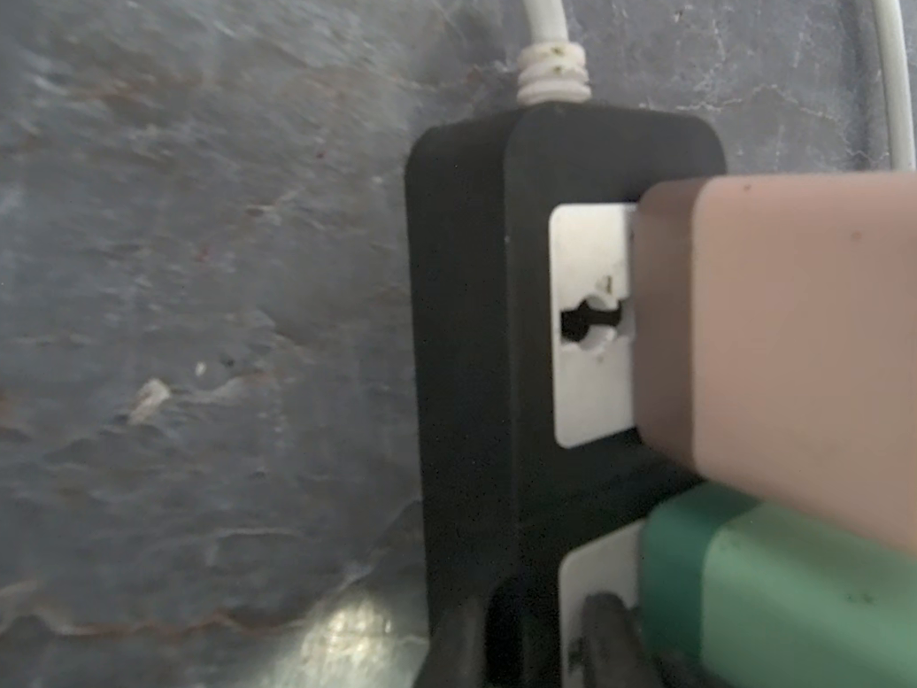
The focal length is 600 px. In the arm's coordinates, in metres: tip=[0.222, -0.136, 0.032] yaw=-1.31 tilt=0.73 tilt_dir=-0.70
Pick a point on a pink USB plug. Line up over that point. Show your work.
Pink USB plug: at (839, 353)
Spot straight below the gripper: (516, 640)
Gap right in the image ≈ 0.015 m
Gap up in the image ≈ 0.047 m
Image right, in the arm's axes = (cos(yaw), sin(yaw)) = (cos(-1.31), sin(-1.31)) = (0.258, -0.966)
Image up, in the arm's axes = (-sin(yaw), cos(yaw)) = (0.966, 0.258)
Move = gap right × image right + gap up × image up = 0.015 × (0.258, -0.966) + 0.047 × (0.966, 0.258) = (0.049, -0.002) m
Goal = tip + move = (0.222, -0.136) + (0.049, -0.002) = (0.271, -0.138) m
Length of the move = √(0.049² + (-0.002)²) = 0.049 m
Lined up to begin with (within 0.02 m)? 0.049 ≥ 0.02, so no
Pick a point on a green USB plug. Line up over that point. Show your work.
Green USB plug: at (830, 647)
Spot straight below the gripper: (516, 640)
Gap right in the image ≈ 0.020 m
Gap up in the image ≈ 0.012 m
Image right, in the arm's axes = (cos(yaw), sin(yaw)) = (cos(-1.31), sin(-1.31)) = (0.258, -0.966)
Image up, in the arm's axes = (-sin(yaw), cos(yaw)) = (0.966, 0.258)
Move = gap right × image right + gap up × image up = 0.020 × (0.258, -0.966) + 0.012 × (0.966, 0.258) = (0.017, -0.016) m
Goal = tip + move = (0.222, -0.136) + (0.017, -0.016) = (0.239, -0.152) m
Length of the move = √(0.017² + (-0.016)²) = 0.023 m
Lined up to begin with (within 0.02 m)? 0.023 ≥ 0.02, so no
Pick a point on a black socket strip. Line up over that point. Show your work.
Black socket strip: at (469, 342)
Spot straight below the gripper: (516, 640)
Gap right in the image ≈ -0.006 m
Gap up in the image ≈ 0.045 m
Image right, in the arm's axes = (cos(yaw), sin(yaw)) = (cos(-1.31), sin(-1.31)) = (0.258, -0.966)
Image up, in the arm's axes = (-sin(yaw), cos(yaw)) = (0.966, 0.258)
Move = gap right × image right + gap up × image up = -0.006 × (0.258, -0.966) + 0.045 × (0.966, 0.258) = (0.042, 0.017) m
Goal = tip + move = (0.222, -0.136) + (0.042, 0.017) = (0.264, -0.119) m
Length of the move = √(0.042² + 0.017²) = 0.045 m
Lined up to begin with (within 0.02 m)? 0.045 ≥ 0.02, so no
